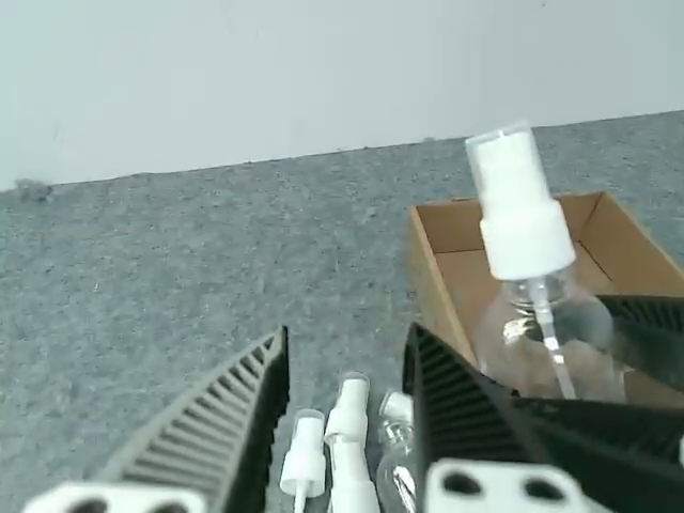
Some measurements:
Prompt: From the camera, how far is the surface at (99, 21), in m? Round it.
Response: Depth: 0.38 meters.

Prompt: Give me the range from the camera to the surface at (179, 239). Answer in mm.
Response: Its depth is about 369 millimeters.

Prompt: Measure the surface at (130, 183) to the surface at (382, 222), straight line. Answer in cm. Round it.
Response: Looks like 22 centimeters.

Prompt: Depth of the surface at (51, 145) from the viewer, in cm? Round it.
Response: 44 centimeters or so.

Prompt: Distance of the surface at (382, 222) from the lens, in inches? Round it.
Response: Roughly 15 inches.

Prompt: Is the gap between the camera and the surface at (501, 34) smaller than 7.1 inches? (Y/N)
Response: N

